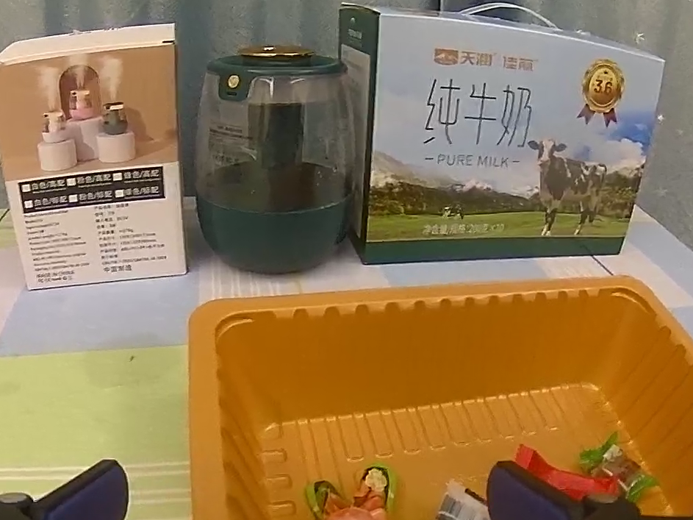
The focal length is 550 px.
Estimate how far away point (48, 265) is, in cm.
38.8
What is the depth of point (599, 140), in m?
0.404
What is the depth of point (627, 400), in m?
0.291
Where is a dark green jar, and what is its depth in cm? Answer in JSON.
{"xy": [272, 123], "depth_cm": 35.2}
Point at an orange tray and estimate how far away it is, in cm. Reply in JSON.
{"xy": [431, 382], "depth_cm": 29.6}
